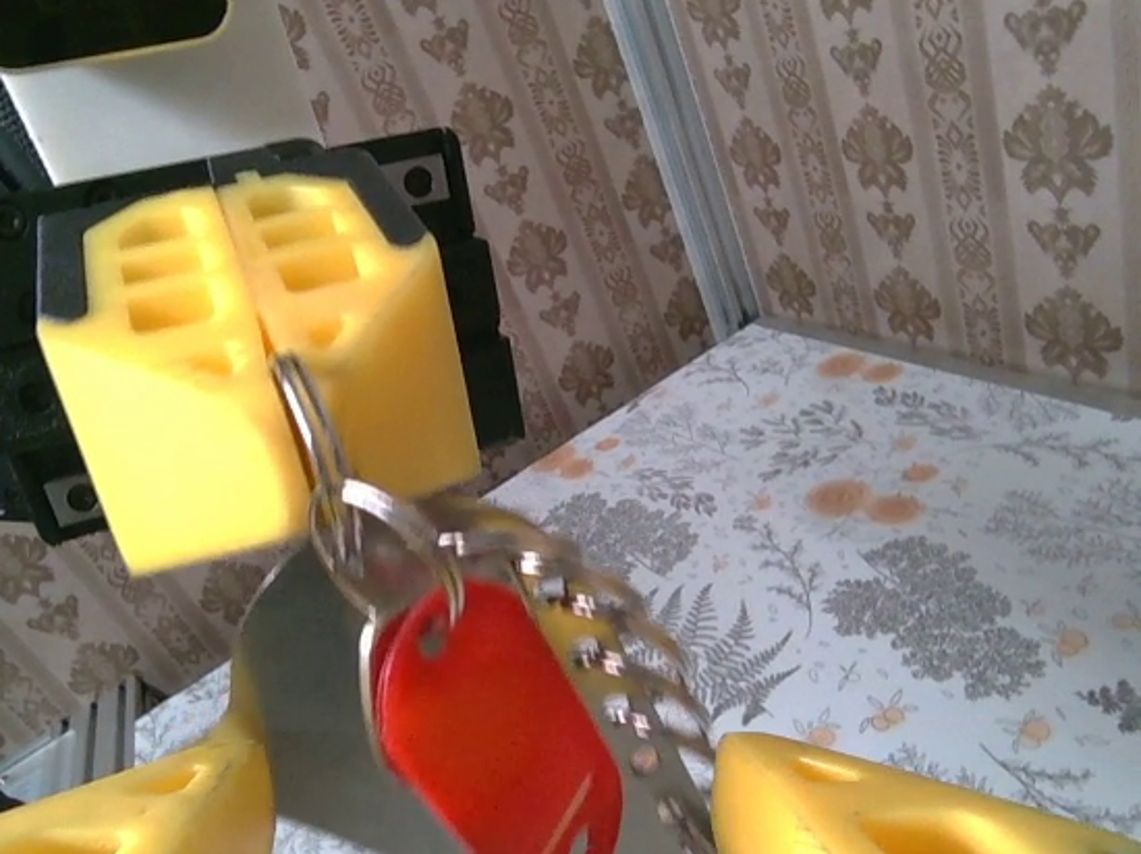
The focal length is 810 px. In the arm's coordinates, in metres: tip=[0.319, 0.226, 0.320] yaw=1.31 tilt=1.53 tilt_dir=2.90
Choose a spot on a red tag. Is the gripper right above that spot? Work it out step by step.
Red tag: pixel (484, 724)
Spot straight below the gripper: (493, 774)
Offset right in the picture ~ 0.007 m
Offset up in the picture ~ -0.011 m, ignoring height (the point only appears above the landing spot because of the viewpoint)
Picture right, in the arm's axes = (cos(yaw), sin(yaw)) = (cos(1.31), sin(1.31)) = (0.258, 0.966)
Picture up, in the arm's axes = (-sin(yaw), cos(yaw)) = (-0.966, 0.258)
Move = offset right * picture right + offset up * picture up = 0.007 * (0.258, 0.966) + (-0.011) * (-0.966, 0.258) = (0.012, 0.004) m
Goal = tip + move = (0.319, 0.226) + (0.012, 0.004) = (0.331, 0.230) m
Distance to move = sqrt(0.012**2 + 0.004**2) = 0.013 m
Lined up (within 0.02 m)? 0.013 < 0.02, so yes
